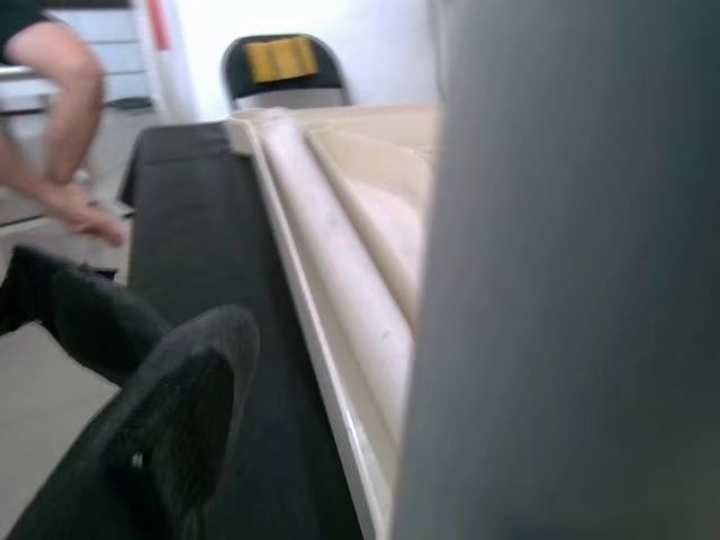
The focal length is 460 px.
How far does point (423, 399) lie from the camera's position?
6.8 centimetres

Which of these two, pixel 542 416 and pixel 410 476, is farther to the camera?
pixel 410 476

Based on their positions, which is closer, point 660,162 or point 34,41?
point 660,162

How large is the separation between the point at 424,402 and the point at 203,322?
0.158ft

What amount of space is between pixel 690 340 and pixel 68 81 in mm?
1160

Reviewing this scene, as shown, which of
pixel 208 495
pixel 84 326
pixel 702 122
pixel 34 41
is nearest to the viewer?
pixel 702 122

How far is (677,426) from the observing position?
0.146 feet

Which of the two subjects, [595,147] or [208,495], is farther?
[208,495]

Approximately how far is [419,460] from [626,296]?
4.1 centimetres

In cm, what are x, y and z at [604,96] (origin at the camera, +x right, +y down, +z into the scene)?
(2.3, -1.6, 4.2)

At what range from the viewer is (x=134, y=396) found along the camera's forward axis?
0.07 meters

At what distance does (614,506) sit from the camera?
0.161 ft

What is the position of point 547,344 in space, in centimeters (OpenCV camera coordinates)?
(1.9, 0.8, 4.7)

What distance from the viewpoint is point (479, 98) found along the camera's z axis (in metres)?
0.08

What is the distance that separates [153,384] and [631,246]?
0.209 feet

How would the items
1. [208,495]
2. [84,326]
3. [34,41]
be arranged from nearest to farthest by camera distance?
[208,495]
[84,326]
[34,41]

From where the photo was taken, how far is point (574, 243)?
1.73 inches

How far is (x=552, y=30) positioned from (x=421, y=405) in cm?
5.1

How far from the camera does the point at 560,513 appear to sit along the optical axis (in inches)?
2.01

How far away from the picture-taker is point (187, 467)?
2.47 inches

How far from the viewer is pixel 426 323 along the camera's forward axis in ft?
0.22

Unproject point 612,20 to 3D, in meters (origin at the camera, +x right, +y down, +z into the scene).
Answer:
(0.023, -0.022, 0.042)
